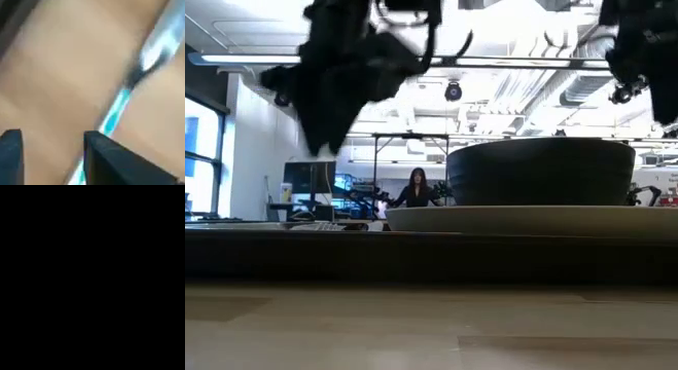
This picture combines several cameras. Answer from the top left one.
Check whether the distance from the camera to the blue-striped handle at column 115, row 112 is below 10 cm. no
What's the distance to pixel column 159, row 10 from the camera position? 24.9 cm
the camera and pixel column 160, row 13 more than 50 cm apart? no
How far does the camera sit from pixel column 8, row 49? 26.2 cm
Pixel column 105, row 117 — depth? 27.1 cm
